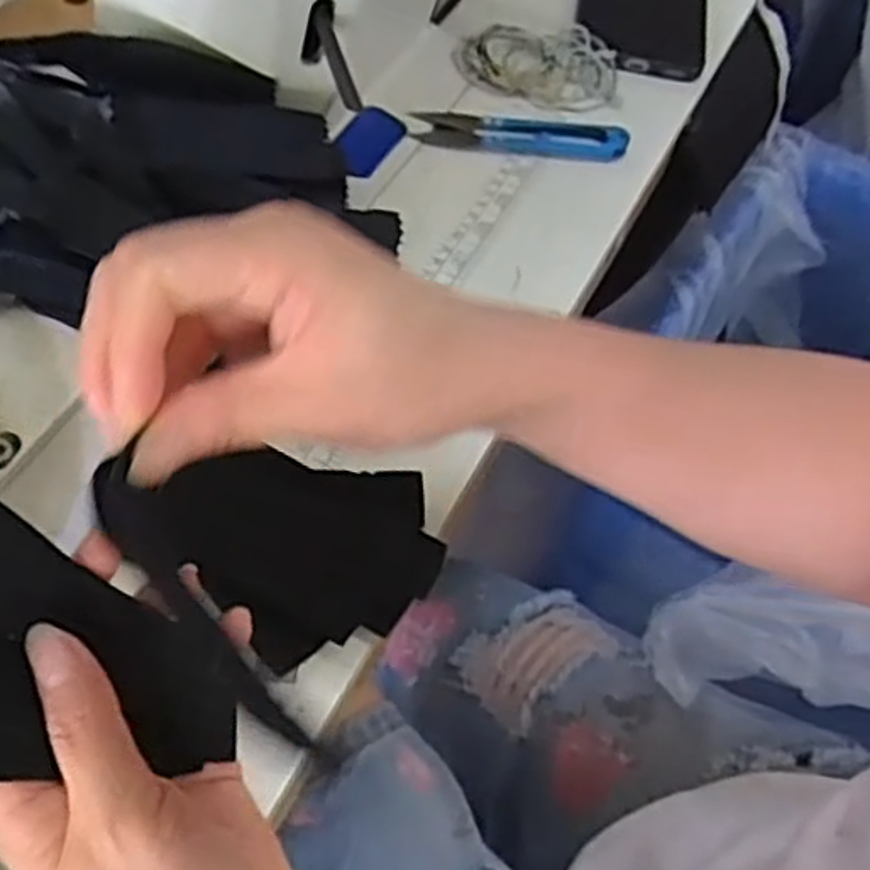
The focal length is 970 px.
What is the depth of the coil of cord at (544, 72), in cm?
56.1
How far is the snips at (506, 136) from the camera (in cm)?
52.8
